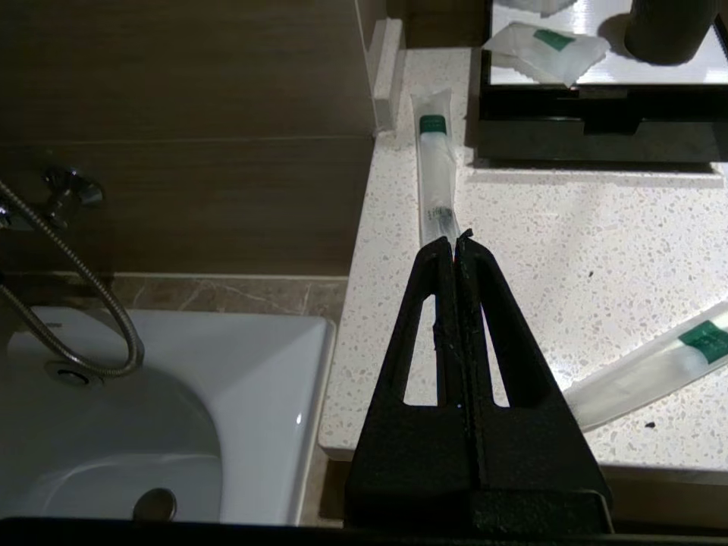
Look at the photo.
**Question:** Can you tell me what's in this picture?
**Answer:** A black gripper is held over a pale speckled counter with clear-wrapped items with green labels on it, beside a white tub with a metal shower hose.

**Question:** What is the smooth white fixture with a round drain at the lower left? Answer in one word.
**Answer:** Bathtub

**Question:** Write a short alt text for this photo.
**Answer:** A black gripper reaches toward a wrapped item on a speckled bathroom counter.

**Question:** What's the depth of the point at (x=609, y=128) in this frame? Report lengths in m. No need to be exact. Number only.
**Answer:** 0.39

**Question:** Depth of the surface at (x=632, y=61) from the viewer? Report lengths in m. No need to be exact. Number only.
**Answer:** 0.40

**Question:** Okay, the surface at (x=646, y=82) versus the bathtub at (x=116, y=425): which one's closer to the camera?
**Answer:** surface at (x=646, y=82)

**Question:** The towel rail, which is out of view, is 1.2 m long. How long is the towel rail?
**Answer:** 1.2 m

